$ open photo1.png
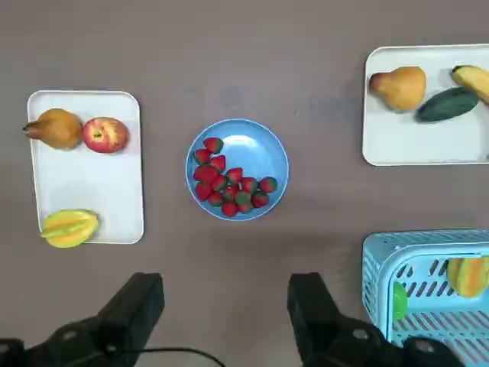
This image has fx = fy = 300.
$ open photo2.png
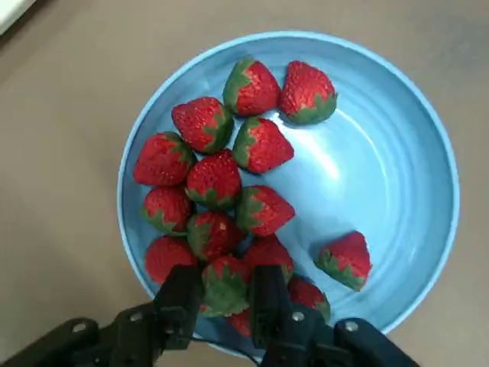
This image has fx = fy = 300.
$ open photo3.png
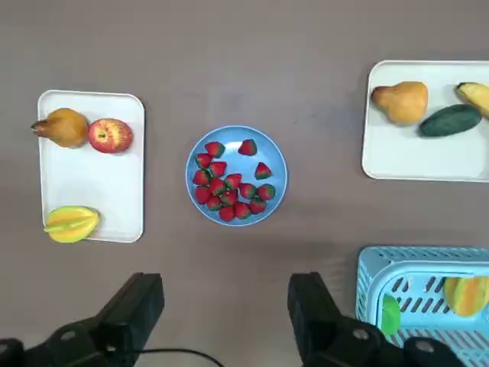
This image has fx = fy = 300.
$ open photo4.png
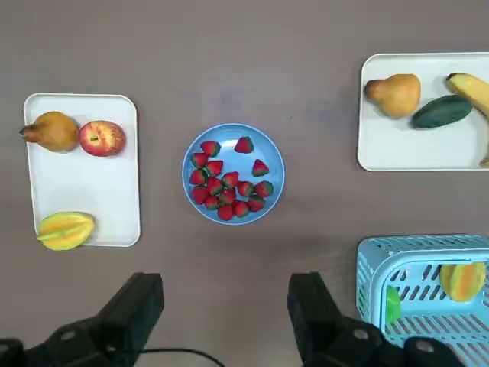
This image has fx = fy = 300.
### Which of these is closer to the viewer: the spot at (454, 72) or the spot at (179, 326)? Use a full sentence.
For the spot at (454, 72) versus the spot at (179, 326), closer to the camera is the spot at (454, 72).

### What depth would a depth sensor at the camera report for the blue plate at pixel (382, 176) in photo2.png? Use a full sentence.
The distance between the lens and the blue plate at pixel (382, 176) in photo2.png is 7.3 in.

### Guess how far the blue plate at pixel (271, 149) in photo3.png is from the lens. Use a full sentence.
The distance from the camera to the blue plate at pixel (271, 149) in photo3.png is 22.6 in.

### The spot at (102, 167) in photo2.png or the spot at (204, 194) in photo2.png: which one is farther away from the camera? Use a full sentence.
Seen from the camera, of the spot at (102, 167) in photo2.png and the spot at (204, 194) in photo2.png the further one is the spot at (102, 167) in photo2.png.

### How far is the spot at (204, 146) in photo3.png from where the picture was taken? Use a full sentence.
The spot at (204, 146) in photo3.png has a depth from the camera of 22.9 in.

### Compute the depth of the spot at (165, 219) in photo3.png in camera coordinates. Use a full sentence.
The range from the camera to the spot at (165, 219) in photo3.png is 24.6 in.

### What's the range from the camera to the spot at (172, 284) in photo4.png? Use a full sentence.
Along the camera's viewing axis, the spot at (172, 284) in photo4.png is 25.1 in out.

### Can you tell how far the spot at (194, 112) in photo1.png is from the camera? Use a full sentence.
From where the picture was taken, the spot at (194, 112) in photo1.png is about 22.6 in away.

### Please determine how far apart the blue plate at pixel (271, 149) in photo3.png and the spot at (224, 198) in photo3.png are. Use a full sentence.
The 3D distance between the blue plate at pixel (271, 149) in photo3.png and the spot at (224, 198) in photo3.png comes to 5.2 in.

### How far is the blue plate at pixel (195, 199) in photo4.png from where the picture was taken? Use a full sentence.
The distance between the camera and the blue plate at pixel (195, 199) in photo4.png comes out to 22.8 in.

